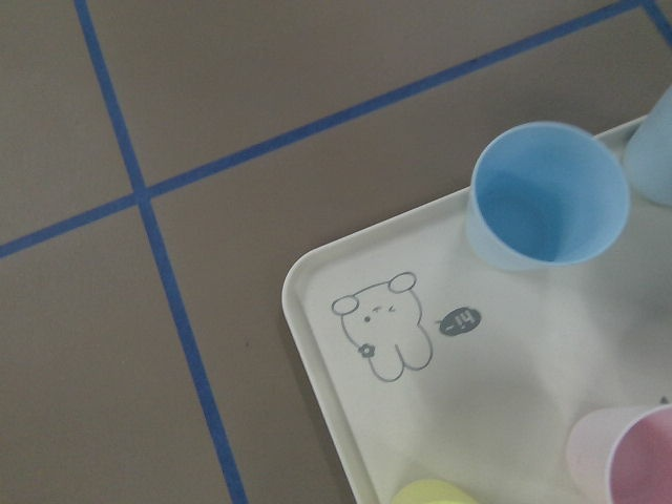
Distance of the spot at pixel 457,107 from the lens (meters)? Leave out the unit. 0.348
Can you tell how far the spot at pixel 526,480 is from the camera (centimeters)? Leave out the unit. 29.5
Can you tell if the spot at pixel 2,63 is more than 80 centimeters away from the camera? no
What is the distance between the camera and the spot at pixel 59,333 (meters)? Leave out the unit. 0.342
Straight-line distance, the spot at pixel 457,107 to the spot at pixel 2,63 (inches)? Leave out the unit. 14.3
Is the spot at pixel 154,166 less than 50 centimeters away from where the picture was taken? yes
